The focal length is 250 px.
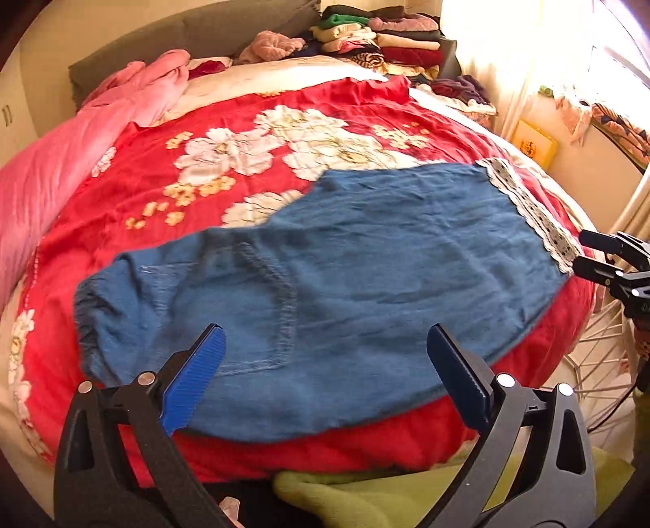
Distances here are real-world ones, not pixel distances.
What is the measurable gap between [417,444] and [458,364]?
0.116m

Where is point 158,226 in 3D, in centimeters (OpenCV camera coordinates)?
(-18.8, -3.7, 23.6)

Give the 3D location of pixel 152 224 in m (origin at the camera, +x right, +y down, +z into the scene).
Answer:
(-0.199, -0.040, 0.239)

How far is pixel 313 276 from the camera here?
0.602 feet

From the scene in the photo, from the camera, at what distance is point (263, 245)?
0.188m

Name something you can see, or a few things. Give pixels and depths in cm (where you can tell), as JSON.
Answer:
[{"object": "green cloth", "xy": [406, 496]}, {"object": "red floral blanket", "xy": [228, 117], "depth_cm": 37.4}]

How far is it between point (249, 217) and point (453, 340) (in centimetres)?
21.1

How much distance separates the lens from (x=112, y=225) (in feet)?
0.784

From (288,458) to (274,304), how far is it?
10.9cm

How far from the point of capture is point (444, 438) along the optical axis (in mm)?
141

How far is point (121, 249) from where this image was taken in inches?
8.59

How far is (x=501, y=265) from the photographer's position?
0.651ft

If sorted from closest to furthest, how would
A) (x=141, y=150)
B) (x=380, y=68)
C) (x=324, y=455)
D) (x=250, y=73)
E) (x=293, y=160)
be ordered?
1. (x=324, y=455)
2. (x=293, y=160)
3. (x=141, y=150)
4. (x=250, y=73)
5. (x=380, y=68)

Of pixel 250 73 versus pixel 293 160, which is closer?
pixel 293 160

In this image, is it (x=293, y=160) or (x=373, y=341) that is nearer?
(x=373, y=341)

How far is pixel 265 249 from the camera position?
18.7cm

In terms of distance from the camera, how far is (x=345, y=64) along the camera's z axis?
39.29 inches

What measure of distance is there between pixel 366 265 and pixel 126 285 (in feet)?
0.608
